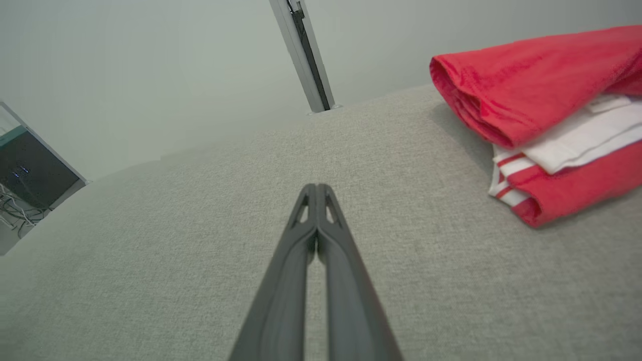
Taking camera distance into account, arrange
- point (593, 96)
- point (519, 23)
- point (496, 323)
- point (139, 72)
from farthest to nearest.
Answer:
point (139, 72) > point (519, 23) > point (593, 96) > point (496, 323)

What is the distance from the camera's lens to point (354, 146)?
0.27 meters

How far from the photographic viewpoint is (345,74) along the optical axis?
2.105 ft

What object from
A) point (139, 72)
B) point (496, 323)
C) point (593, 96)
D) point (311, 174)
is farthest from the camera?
point (139, 72)

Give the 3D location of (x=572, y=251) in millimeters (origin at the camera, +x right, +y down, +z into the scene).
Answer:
(139, 42, 129)

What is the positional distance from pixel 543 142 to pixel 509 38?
1.880 ft

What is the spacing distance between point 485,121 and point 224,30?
25.11 inches

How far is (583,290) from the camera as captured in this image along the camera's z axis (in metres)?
0.12

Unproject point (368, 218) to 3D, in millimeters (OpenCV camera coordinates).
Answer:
(36, 32, 188)

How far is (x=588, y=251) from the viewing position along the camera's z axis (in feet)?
0.42

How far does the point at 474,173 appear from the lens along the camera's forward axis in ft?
0.62

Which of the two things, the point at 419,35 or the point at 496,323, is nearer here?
the point at 496,323

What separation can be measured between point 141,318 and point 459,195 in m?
0.26

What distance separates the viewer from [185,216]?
272 mm

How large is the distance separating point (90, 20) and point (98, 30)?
0.03m

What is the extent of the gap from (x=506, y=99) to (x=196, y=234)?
0.29m

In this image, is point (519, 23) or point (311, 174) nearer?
point (311, 174)

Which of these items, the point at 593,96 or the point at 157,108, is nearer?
the point at 593,96

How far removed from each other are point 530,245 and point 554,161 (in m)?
0.05

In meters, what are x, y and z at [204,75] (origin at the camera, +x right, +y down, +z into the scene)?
(-0.318, -0.277, 0.669)

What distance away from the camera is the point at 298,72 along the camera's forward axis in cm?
64.7

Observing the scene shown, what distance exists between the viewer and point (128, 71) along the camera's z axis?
0.68m

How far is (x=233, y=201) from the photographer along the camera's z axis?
0.26 metres
